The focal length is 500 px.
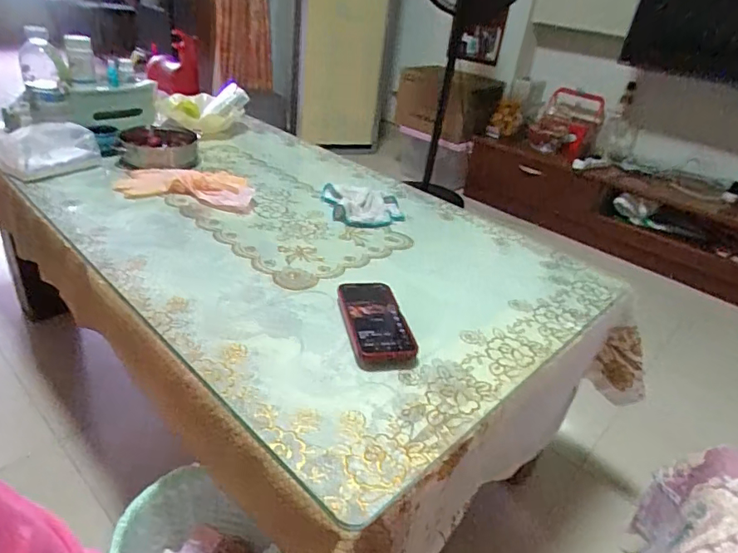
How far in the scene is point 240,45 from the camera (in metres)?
2.270

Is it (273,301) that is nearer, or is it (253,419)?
(253,419)

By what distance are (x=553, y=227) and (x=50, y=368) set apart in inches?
84.03

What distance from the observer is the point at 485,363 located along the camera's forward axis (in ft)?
2.170

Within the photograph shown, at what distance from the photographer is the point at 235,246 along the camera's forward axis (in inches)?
33.07

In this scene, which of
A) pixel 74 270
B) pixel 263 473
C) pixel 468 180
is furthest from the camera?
pixel 468 180

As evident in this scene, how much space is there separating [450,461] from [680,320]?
5.649 feet

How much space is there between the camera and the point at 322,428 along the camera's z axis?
0.532m

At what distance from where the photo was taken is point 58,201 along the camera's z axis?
36.40 inches

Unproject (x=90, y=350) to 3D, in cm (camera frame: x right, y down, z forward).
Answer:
(-72.9, 19.5, 129.5)

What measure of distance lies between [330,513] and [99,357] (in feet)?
3.507

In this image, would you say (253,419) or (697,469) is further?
(697,469)

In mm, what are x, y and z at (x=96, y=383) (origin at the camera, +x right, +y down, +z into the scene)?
(-707, 278, 1287)

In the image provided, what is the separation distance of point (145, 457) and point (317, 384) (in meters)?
0.898

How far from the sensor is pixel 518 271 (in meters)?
0.916

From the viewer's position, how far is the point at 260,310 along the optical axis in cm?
69.7

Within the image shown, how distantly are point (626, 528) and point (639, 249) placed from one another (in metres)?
1.519

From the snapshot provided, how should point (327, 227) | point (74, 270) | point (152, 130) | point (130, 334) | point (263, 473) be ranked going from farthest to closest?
point (152, 130) → point (327, 227) → point (74, 270) → point (130, 334) → point (263, 473)

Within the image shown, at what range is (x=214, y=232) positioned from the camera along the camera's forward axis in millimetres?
860

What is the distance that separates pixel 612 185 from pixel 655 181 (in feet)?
0.588

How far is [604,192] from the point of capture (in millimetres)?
2332

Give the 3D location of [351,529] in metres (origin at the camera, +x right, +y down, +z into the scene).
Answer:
(-0.016, 0.224, 0.443)

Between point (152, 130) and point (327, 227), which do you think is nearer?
point (327, 227)
